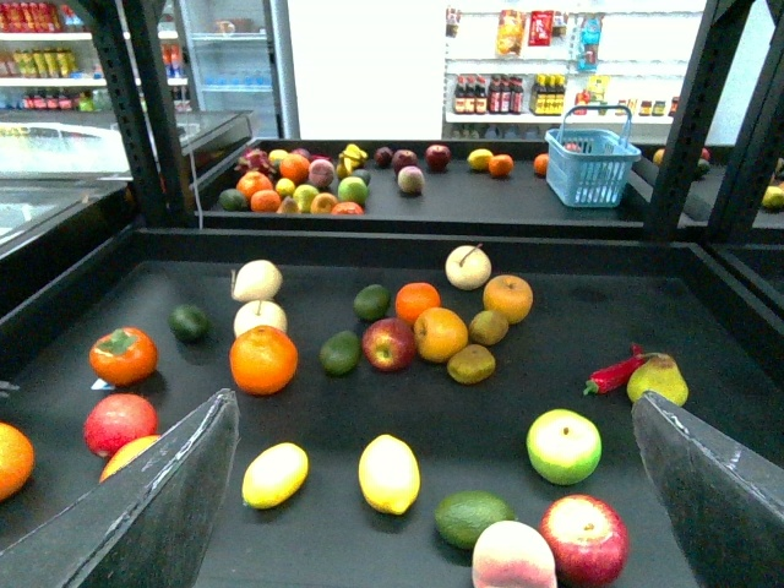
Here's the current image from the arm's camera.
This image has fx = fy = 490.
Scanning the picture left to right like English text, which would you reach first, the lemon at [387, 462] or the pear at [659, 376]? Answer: the lemon
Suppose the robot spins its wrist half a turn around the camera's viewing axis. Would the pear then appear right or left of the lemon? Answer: left
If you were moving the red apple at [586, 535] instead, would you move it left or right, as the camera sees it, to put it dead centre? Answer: left
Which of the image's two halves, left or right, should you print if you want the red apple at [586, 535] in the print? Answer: right
